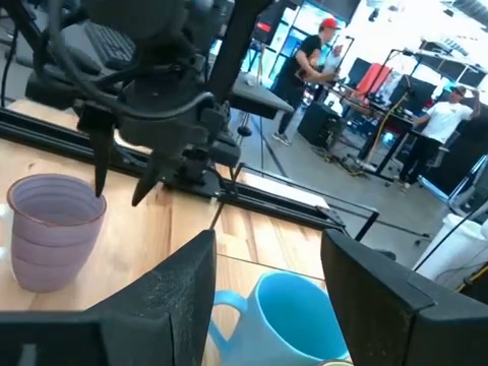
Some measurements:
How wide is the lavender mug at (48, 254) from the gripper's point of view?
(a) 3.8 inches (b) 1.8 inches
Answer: a
